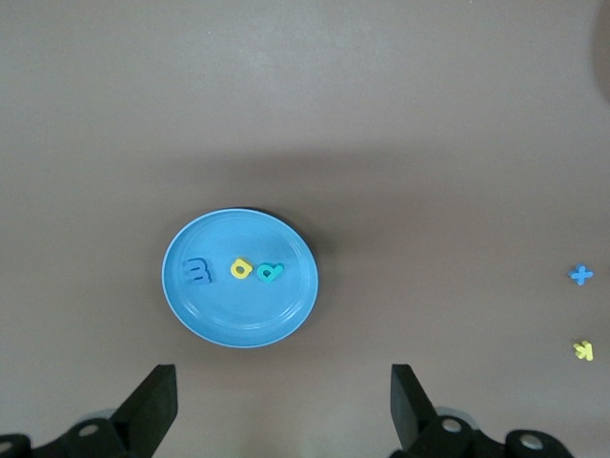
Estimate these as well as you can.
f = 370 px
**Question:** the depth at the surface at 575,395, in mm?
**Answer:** 586 mm.

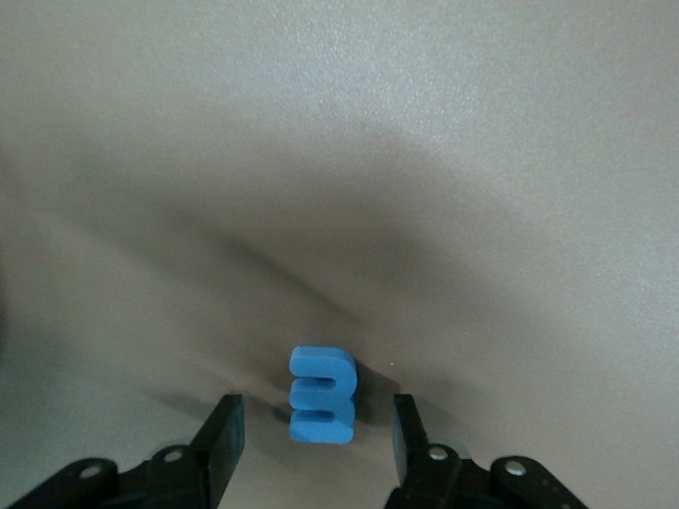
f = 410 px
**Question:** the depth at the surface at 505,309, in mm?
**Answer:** 144 mm.

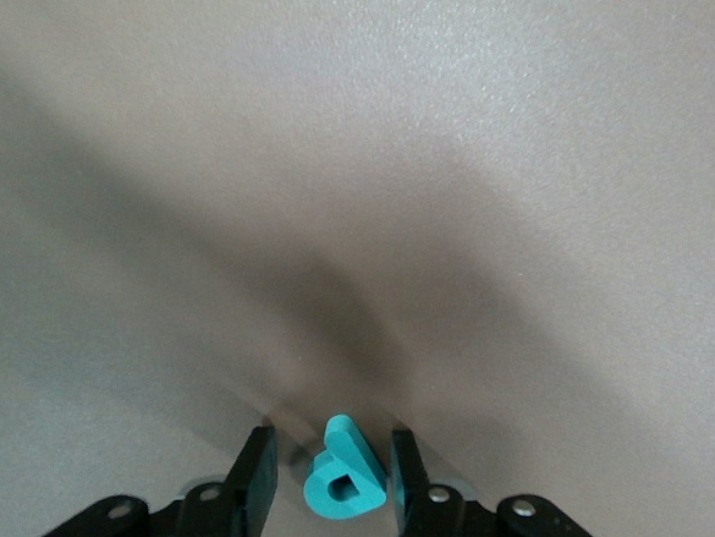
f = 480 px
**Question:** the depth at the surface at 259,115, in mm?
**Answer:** 129 mm.

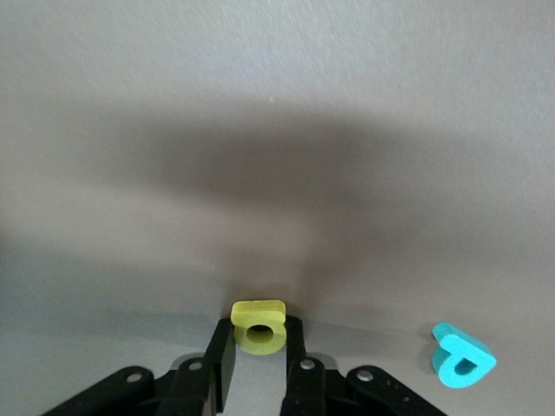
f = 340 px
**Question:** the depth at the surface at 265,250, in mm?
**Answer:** 142 mm.

